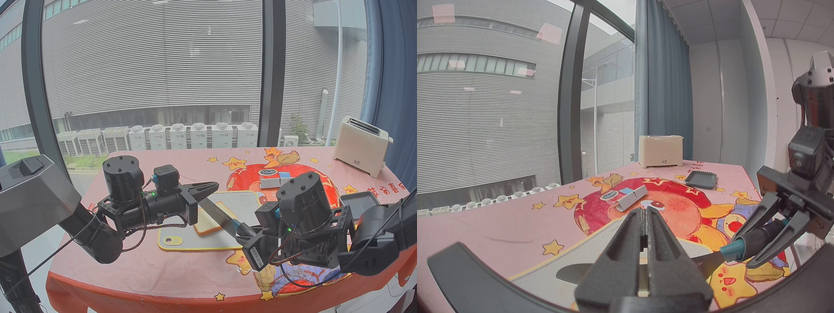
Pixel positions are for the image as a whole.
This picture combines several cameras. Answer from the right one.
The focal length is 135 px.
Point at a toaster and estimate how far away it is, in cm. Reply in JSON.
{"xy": [660, 150], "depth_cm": 69.1}
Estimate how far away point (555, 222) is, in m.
0.24
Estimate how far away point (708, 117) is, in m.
2.75
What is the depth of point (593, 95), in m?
0.98
